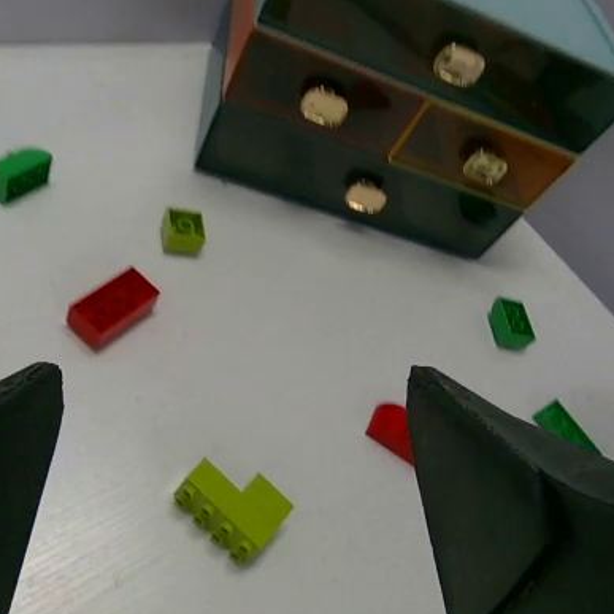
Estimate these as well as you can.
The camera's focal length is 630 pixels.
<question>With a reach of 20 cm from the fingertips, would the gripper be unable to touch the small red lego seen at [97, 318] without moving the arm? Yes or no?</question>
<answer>Yes.</answer>
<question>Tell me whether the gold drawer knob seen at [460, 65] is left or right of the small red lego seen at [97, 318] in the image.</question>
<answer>Right.</answer>
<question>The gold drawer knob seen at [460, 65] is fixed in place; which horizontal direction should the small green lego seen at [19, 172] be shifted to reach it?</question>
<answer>Right.</answer>
